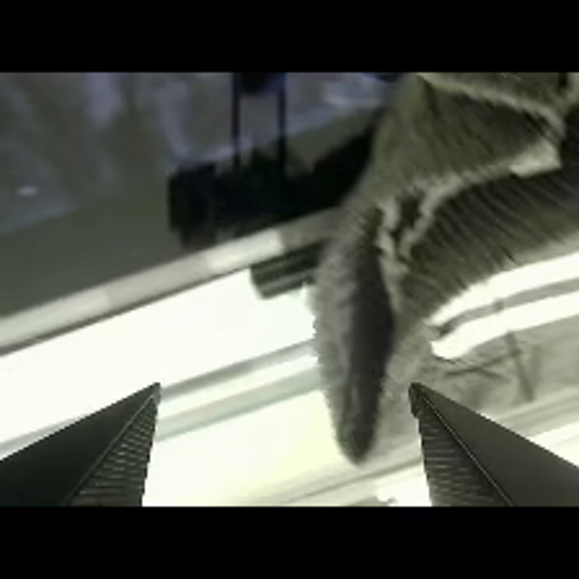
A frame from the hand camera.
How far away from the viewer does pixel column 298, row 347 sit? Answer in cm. 29.4 cm
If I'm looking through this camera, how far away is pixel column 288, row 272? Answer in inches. 11.0 in
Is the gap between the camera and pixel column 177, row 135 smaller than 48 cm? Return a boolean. True
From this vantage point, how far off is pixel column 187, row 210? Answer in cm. 26.8 cm
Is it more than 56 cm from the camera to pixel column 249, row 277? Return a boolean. False
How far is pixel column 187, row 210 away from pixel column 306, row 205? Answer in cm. 5.1 cm
